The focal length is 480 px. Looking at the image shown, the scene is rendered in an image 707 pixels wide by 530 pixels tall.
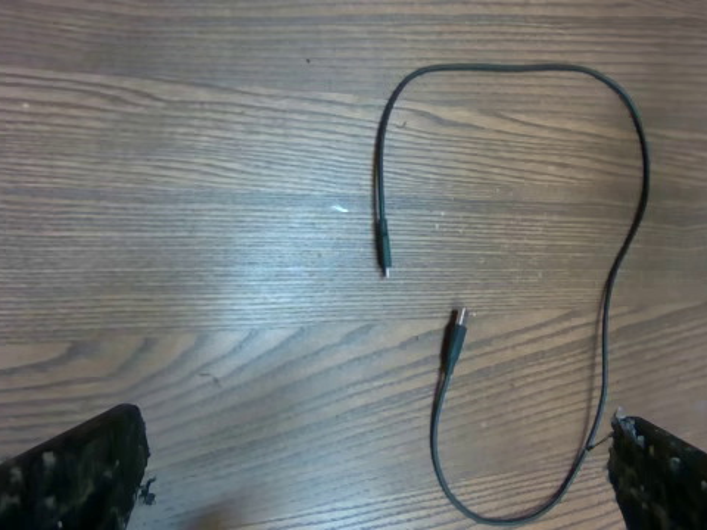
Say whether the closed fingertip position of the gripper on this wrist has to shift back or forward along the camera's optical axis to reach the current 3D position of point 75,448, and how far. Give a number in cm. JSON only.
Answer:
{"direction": "back", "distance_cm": 1.8}

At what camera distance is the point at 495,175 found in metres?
0.374

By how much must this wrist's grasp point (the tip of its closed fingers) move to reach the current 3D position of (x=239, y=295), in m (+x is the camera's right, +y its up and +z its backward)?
(-0.078, 0.014, -0.219)

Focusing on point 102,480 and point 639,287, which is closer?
point 102,480

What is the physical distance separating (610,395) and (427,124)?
0.272m

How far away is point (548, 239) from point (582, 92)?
0.138m

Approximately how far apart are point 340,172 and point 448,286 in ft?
0.377

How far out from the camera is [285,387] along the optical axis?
12.51 inches

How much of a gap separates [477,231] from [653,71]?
252mm

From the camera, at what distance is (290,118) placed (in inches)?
13.08

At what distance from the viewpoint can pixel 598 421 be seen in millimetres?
382

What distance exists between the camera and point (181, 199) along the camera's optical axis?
1.014 feet

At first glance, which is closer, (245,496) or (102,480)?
(102,480)

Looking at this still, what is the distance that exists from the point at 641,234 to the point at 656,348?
102mm

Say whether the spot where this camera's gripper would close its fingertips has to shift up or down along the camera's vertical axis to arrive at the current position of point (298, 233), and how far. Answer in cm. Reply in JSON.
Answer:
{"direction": "up", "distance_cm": 5.5}

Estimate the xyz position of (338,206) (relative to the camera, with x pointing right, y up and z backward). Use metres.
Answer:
(-0.010, 0.041, -0.336)

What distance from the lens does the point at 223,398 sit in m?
0.307

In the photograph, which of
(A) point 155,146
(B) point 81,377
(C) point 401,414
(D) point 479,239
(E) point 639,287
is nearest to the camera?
(B) point 81,377

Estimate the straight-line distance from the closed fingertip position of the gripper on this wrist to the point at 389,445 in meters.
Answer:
0.257

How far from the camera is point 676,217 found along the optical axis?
1.396 ft

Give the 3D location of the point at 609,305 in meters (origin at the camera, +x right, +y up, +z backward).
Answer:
(0.218, -0.035, -0.393)

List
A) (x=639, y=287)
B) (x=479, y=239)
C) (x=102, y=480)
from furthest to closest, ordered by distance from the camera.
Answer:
(x=639, y=287)
(x=479, y=239)
(x=102, y=480)

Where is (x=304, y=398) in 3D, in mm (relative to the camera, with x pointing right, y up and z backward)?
(-32, -89, -321)

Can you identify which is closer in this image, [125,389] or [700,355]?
[125,389]

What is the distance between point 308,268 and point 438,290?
98mm

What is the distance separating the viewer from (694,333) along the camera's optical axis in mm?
421

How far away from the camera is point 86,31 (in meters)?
0.301
